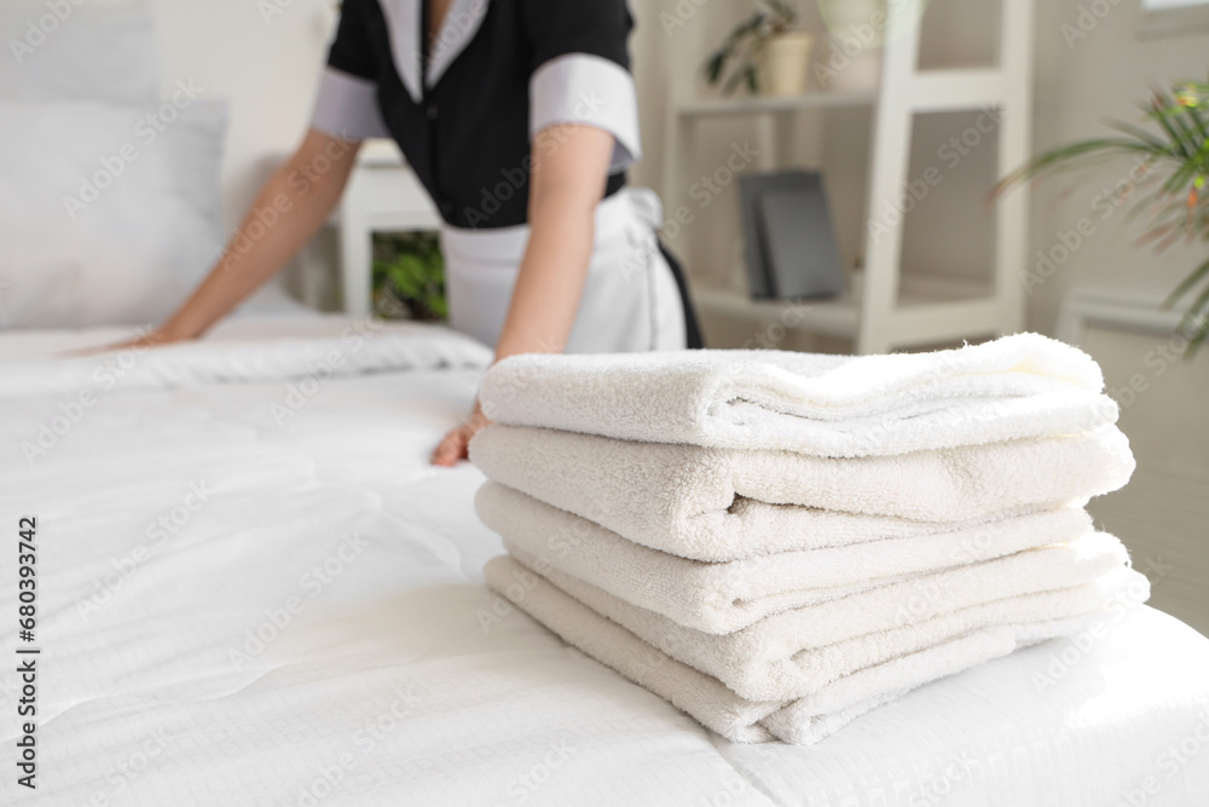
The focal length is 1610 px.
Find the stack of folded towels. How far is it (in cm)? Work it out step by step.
Location: (804, 518)
Edges: (485, 518), (1123, 484)
Size in the image = √((1123 - 485)² + (518 - 484)²) = 639 px
Actual size ≈ 37.6 cm
Depth = focal length × actual size / size in the image = 1610 × 37.6 / 639 = 94.7 cm
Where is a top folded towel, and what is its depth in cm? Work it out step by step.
Location: (809, 397)
Edges: (480, 397), (1104, 397)
Size in the image = 1104 - 480 = 624 px
Actual size ≈ 36.9 cm
Depth = focal length × actual size / size in the image = 1610 × 36.9 / 624 = 95.2 cm
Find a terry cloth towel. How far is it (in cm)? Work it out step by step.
Location: (774, 715)
Edges: (489, 584), (1141, 599)
Size in the image = √((1141 - 489)² + (599 - 584)²) = 652 px
Actual size ≈ 38.8 cm
Depth = focal length × actual size / size in the image = 1610 × 38.8 / 652 = 95.8 cm
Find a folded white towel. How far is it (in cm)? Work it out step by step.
Location: (765, 483)
Edges: (475, 463), (1128, 478)
Size in the image = √((1128 - 475)² + (478 - 463)²) = 653 px
Actual size ≈ 37.8 cm
Depth = focal length × actual size / size in the image = 1610 × 37.8 / 653 = 93.2 cm
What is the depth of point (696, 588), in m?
0.879
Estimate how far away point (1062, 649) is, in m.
1.024
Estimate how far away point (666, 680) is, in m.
0.956
